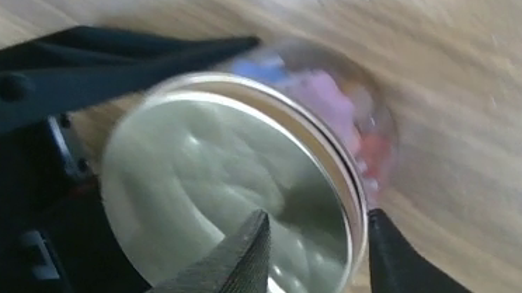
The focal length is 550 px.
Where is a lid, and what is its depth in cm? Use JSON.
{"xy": [197, 157], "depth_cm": 15.5}
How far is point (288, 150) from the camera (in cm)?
14.5
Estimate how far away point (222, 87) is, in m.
0.150
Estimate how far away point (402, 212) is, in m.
0.221
